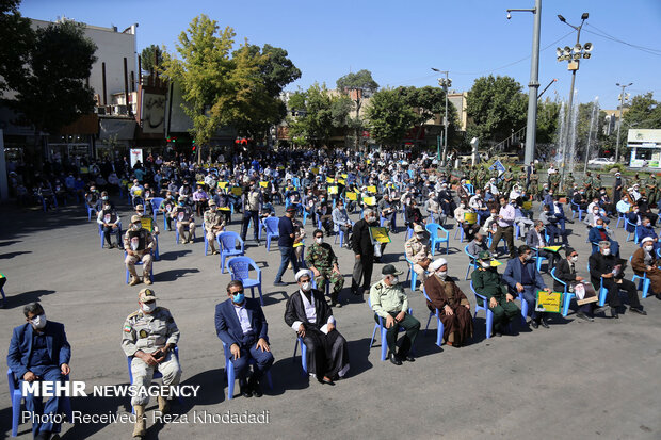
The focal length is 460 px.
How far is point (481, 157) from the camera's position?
41.9m

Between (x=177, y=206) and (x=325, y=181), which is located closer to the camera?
(x=177, y=206)

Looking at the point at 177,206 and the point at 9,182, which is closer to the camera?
the point at 177,206

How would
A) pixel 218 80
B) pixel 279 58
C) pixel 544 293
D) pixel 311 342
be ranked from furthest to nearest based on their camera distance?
pixel 279 58 → pixel 218 80 → pixel 544 293 → pixel 311 342

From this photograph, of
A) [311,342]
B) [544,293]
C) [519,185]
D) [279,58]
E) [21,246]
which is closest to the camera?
[311,342]

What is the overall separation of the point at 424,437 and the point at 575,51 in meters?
20.7

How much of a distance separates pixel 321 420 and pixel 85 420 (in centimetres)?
250

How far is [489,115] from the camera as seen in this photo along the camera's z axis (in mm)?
51781

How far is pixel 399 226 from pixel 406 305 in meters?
10.3

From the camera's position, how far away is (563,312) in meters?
8.34

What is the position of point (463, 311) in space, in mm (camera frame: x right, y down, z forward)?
(1998, 1380, 6980)

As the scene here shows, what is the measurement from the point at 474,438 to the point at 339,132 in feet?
174

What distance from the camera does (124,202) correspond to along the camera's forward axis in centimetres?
2056

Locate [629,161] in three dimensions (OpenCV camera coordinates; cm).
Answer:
(3675, -721, 5700)

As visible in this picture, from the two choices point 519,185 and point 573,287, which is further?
point 519,185

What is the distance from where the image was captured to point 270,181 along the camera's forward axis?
816 inches

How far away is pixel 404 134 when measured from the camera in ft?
168

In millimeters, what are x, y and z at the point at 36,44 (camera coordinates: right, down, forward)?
(-13159, -7881, 20781)

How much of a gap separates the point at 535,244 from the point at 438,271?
4.57 m

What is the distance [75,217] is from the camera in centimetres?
1703

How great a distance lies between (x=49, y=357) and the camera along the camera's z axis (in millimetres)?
5004

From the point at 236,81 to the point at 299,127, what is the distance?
19.0 metres

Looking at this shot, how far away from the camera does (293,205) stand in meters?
16.5
